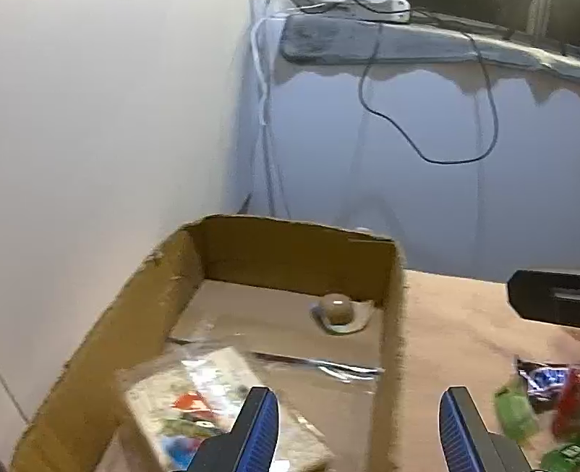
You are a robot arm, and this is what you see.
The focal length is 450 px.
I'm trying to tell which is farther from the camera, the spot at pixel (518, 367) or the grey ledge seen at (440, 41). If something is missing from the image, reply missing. The grey ledge seen at (440, 41).
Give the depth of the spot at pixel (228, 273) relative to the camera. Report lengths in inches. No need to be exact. Approx. 15 inches.
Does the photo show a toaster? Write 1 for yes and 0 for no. 0
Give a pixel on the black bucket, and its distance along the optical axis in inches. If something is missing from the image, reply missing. missing
